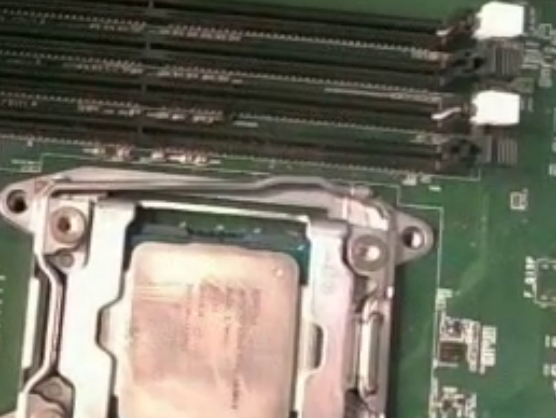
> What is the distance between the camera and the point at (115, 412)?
18.9cm
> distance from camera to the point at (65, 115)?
19.7cm
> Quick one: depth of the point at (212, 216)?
20.2cm
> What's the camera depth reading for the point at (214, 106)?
20.4cm
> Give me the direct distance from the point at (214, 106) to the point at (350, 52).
3.6cm
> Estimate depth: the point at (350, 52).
21.2cm
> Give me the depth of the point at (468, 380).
21.0cm
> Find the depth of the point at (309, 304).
19.8cm
